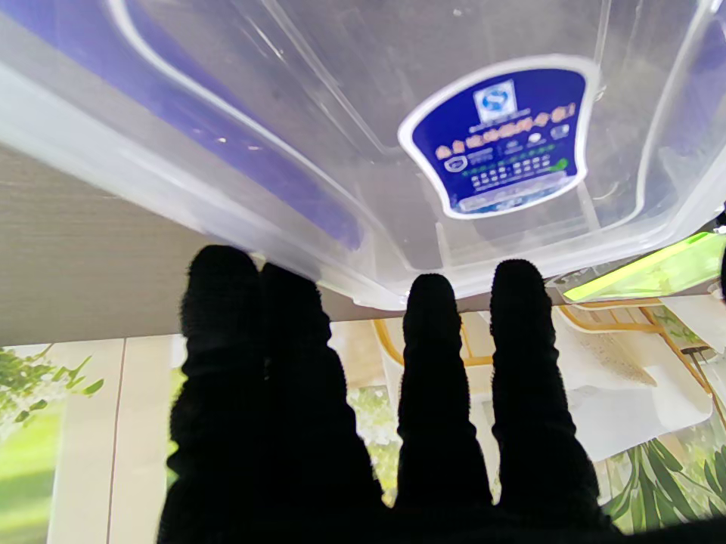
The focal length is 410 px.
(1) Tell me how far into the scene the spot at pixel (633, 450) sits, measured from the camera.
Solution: 19.1 inches
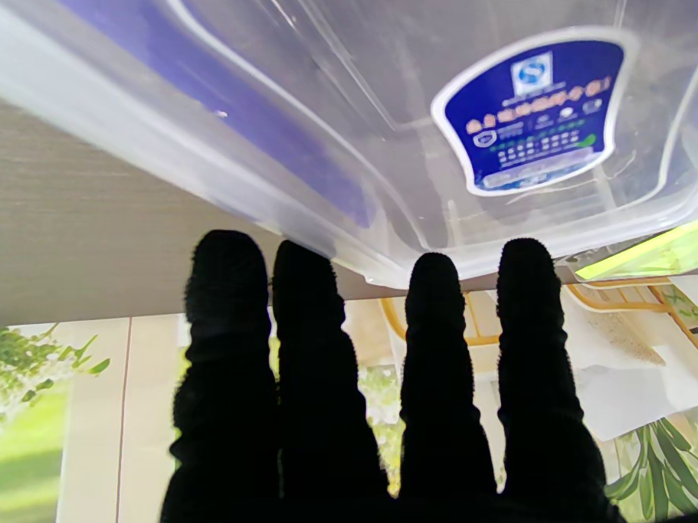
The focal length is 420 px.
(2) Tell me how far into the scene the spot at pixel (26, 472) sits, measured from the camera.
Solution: 14.3 inches
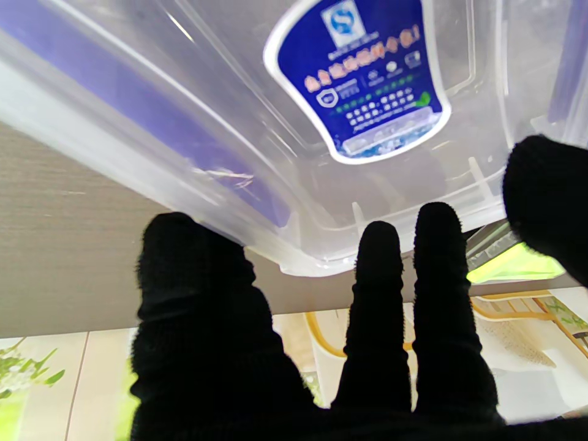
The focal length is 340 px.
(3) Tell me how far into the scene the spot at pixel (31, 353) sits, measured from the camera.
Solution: 14.6 inches
